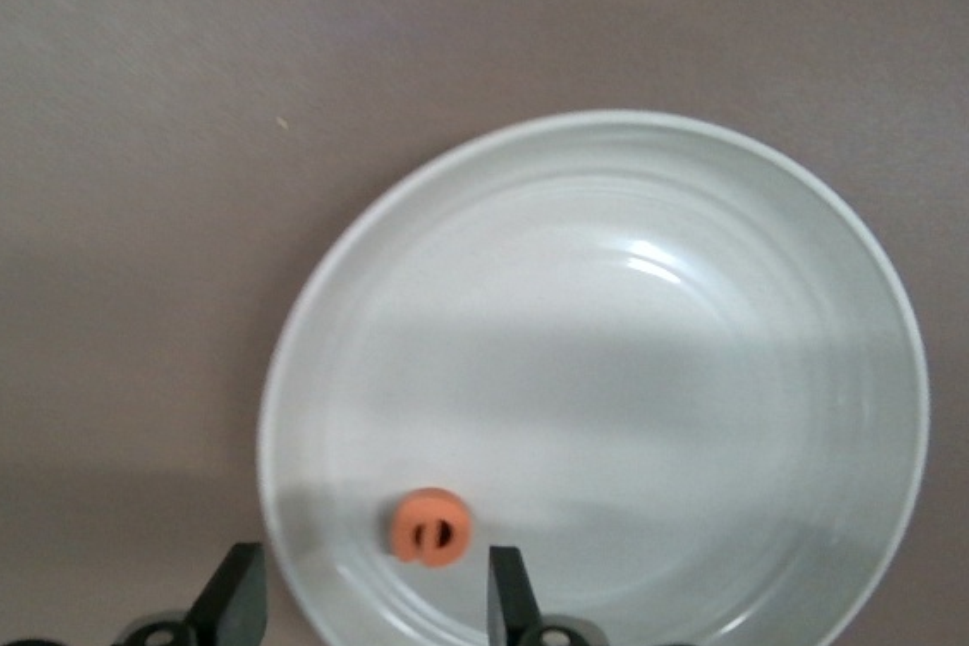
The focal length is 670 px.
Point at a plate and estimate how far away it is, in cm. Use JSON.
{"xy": [643, 370], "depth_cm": 20.8}
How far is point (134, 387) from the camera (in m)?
0.210
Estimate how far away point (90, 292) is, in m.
0.204
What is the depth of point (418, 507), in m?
0.211
